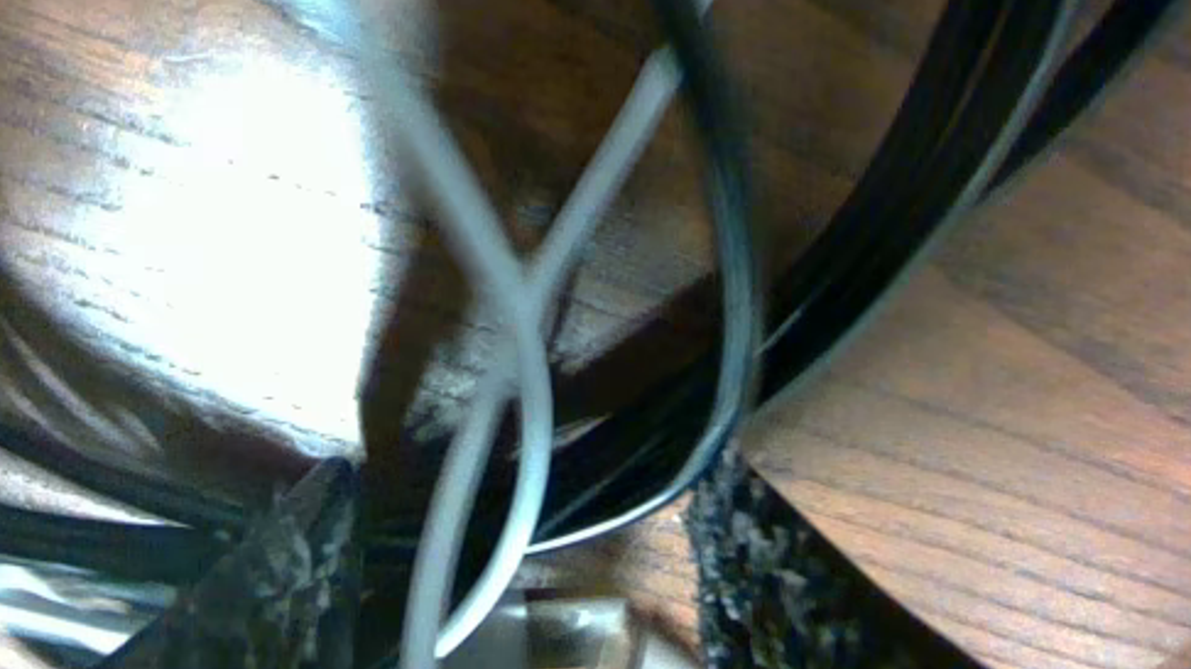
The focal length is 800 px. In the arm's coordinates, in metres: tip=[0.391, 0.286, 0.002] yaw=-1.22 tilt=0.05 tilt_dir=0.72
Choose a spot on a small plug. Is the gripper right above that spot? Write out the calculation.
Small plug: pixel (567, 635)
Going straight down, the gripper lands at: (509, 508)
Gap right in the image: about 0.008 m
Gap up in the image: about -0.027 m
Image right, in the arm's axes = (cos(yaw), sin(yaw)) = (cos(-1.22), sin(-1.22)) = (0.344, -0.939)
Image up, in the arm's axes = (-sin(yaw), cos(yaw)) = (0.939, 0.344)
Move = gap right * image right + gap up * image up = 0.008 * (0.344, -0.939) + (-0.027) * (0.939, 0.344) = (-0.023, -0.017) m
Target = tip + move = (0.391, 0.286) + (-0.023, -0.017) = (0.368, 0.269) m
Distance to move = sqrt((-0.023)^2 + (-0.017)^2) = 0.029 m
Lined up (within 0.02 m)? 0.029 >= 0.02, so no
